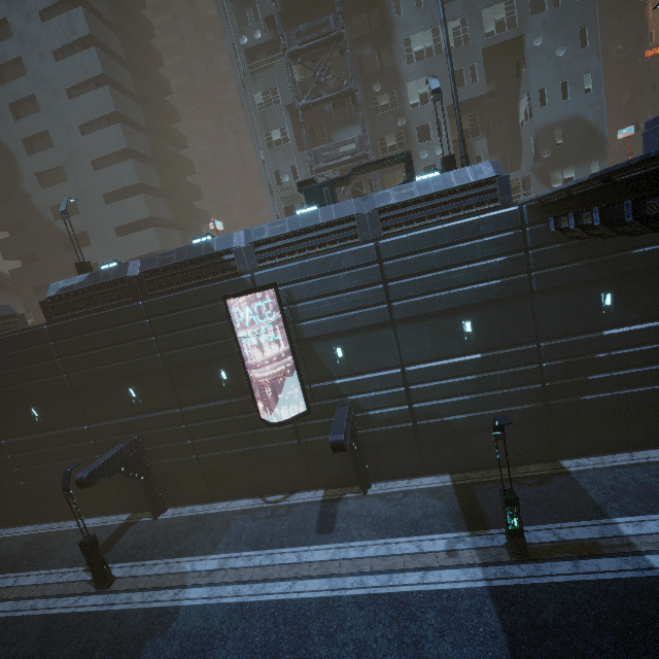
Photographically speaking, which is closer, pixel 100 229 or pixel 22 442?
pixel 22 442

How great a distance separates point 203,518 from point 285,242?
1524 cm

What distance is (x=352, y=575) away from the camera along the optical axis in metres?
12.5

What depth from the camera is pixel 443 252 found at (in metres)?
14.2

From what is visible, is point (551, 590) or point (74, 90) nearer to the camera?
point (551, 590)

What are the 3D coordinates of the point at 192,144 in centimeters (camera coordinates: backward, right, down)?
(-6003, -2504, -3367)

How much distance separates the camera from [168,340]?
16906 millimetres

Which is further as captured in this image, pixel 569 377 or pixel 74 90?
pixel 74 90

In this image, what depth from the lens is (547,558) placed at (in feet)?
37.3

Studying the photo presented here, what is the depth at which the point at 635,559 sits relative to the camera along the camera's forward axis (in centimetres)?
1068

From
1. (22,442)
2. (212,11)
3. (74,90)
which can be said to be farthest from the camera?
(212,11)

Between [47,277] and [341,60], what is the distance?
33687 mm

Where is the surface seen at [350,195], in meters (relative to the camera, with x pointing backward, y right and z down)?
(-26.30, 1.68, -10.72)

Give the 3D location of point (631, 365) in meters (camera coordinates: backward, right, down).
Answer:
(-14.22, 13.04, 1.53)

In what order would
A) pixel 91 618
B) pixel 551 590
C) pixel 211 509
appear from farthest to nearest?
pixel 211 509 > pixel 91 618 > pixel 551 590

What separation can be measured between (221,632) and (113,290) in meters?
15.8

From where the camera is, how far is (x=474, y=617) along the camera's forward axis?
33.4 ft

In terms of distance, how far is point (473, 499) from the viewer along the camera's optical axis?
576 inches

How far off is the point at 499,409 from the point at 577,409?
3270 mm

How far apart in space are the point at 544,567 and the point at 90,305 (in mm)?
23119

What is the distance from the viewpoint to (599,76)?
77.7ft

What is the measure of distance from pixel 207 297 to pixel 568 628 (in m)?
17.6

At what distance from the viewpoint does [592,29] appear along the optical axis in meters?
23.2
